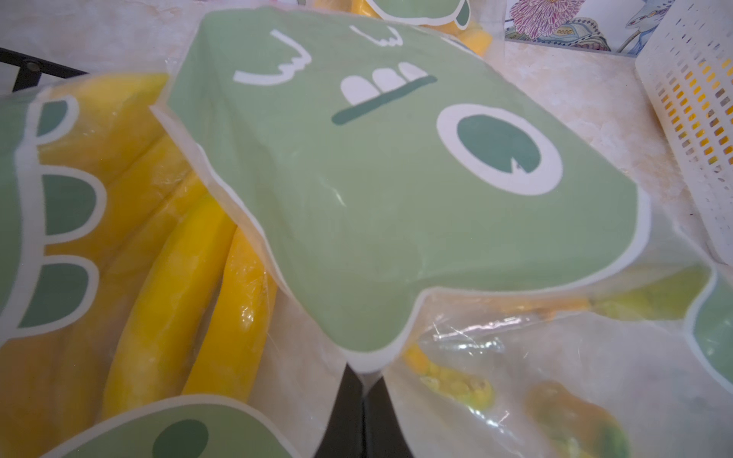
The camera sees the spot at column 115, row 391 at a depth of 13 cm.
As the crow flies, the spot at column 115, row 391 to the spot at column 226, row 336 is 5 cm.
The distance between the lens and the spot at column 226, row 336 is 15 cm.
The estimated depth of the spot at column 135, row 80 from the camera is 12 cm.
